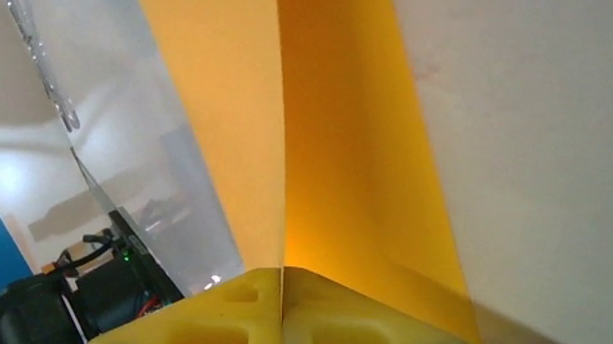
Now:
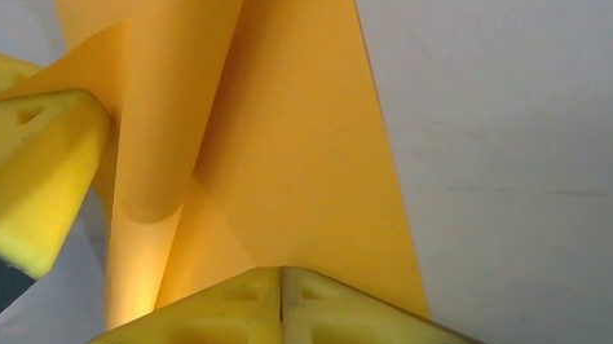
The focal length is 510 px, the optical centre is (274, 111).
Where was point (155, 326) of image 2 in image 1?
on the gripper
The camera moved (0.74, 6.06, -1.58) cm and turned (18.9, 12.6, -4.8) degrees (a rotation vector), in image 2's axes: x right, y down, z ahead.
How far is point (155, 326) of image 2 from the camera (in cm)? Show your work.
Same point in image 1: it moves with the camera, so can't triangulate
Depth ≈ 7.0 cm
